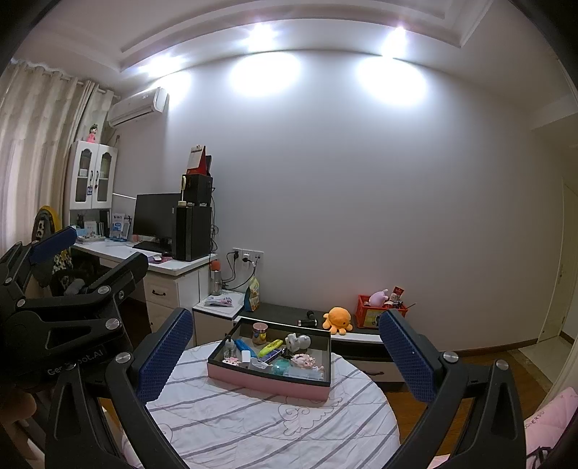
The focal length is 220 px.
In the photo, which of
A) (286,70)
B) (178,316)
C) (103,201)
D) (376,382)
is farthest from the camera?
(103,201)

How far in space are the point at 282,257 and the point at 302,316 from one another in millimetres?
441

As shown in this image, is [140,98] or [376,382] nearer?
[376,382]

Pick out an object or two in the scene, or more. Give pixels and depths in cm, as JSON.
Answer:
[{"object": "striped desk", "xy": [274, 433], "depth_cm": 30.1}]

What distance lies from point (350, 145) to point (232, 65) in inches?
51.10

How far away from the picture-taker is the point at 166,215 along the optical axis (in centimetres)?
153.7

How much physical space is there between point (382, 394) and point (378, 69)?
203.5 centimetres

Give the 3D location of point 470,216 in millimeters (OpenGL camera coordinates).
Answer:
(1444, 240, -1273)

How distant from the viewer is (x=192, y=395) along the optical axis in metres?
0.367

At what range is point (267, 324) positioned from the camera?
0.640 m

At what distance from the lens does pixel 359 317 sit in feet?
4.495

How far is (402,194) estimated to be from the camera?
1.369 metres

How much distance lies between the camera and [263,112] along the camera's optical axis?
57.65 inches

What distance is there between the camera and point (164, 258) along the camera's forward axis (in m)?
1.374

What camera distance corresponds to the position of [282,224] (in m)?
1.550

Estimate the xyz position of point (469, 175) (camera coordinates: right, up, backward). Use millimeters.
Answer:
(1457, 563, -1229)

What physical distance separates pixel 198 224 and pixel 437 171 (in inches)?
69.35

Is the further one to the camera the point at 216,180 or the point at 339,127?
the point at 216,180
